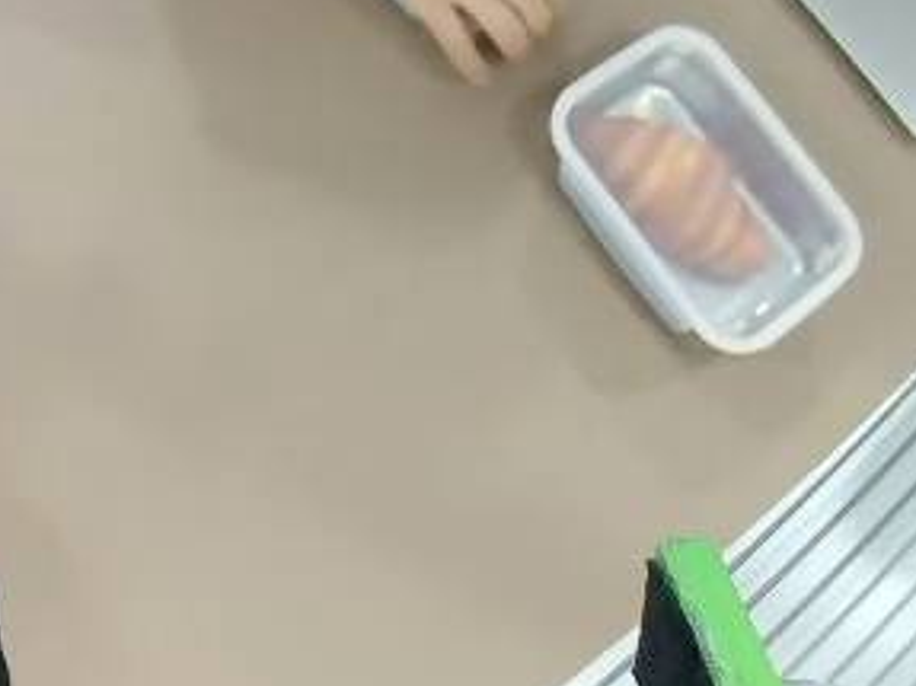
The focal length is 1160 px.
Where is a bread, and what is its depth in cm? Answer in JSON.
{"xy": [675, 180], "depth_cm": 68.6}
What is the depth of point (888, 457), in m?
0.818
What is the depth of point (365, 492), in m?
0.654
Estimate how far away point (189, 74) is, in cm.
72.2
